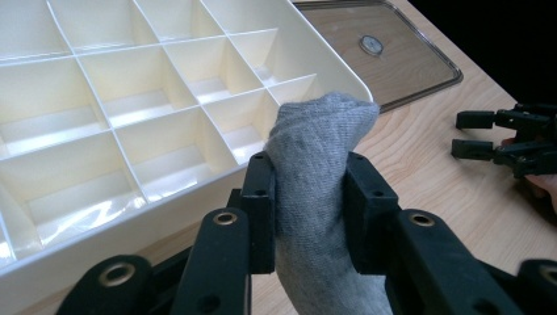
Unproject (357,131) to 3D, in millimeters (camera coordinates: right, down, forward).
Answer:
(26, -9, 95)

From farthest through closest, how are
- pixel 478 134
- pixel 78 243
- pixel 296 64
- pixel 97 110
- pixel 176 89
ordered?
pixel 478 134 → pixel 296 64 → pixel 176 89 → pixel 97 110 → pixel 78 243

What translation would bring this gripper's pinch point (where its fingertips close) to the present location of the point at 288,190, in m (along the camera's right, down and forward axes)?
(-0.007, 0.004, -0.025)

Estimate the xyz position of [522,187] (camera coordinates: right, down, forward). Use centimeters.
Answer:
(30.4, 3.5, 35.2)

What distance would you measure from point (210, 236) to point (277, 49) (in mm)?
252

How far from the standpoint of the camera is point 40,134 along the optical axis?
0.648 feet

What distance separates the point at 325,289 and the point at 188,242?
136 mm

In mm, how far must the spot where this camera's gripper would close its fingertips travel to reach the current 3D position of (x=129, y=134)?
124

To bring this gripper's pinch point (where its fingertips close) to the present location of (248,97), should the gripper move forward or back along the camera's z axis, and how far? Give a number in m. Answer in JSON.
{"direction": "forward", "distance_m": 0.110}

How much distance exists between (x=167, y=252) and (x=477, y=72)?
21.69 inches

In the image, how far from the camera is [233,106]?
0.219 m

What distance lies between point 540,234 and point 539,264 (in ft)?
1.189

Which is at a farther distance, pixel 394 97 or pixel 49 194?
pixel 394 97

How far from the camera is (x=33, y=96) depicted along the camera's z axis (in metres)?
0.189

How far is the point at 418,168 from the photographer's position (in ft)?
1.012

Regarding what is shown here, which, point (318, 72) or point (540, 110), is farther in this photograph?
point (540, 110)

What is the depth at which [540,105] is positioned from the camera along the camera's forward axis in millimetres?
323

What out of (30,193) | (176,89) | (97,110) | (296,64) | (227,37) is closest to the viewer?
(30,193)

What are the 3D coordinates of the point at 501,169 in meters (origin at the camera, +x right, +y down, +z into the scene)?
(0.281, 0.014, 0.357)

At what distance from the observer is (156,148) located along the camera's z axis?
0.677 ft

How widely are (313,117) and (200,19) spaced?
9.11 inches

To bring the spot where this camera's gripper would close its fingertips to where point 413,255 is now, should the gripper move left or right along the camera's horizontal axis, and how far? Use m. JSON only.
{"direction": "right", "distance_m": 0.018}

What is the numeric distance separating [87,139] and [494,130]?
0.482 meters

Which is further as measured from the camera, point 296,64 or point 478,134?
point 478,134

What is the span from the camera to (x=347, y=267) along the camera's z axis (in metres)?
0.084

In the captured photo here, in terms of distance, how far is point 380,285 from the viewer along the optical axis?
0.085 metres

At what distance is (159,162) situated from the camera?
0.702 feet
